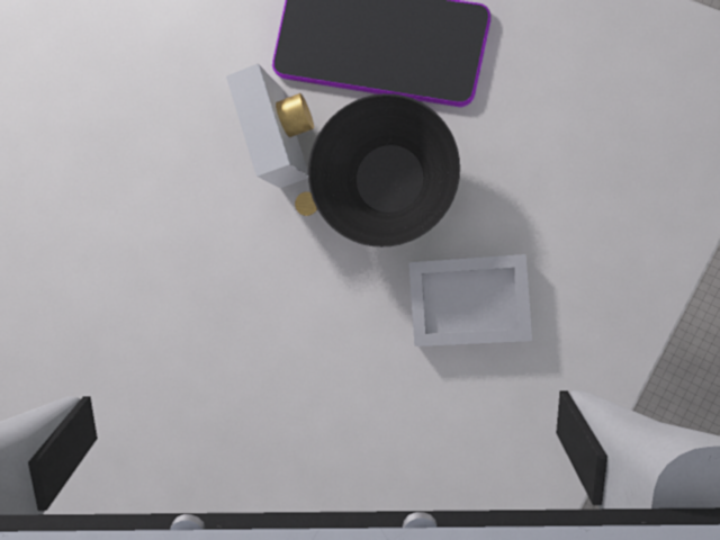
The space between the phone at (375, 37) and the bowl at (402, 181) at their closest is 1.1 in.
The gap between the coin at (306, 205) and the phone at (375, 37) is 3.2 in.
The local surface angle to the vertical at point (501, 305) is 90°.
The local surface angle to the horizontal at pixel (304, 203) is 0°.
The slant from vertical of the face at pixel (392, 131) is 39°.
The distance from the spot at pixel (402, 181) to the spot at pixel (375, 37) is 4.3 in.
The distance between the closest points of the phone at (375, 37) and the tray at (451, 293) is 4.4 in.
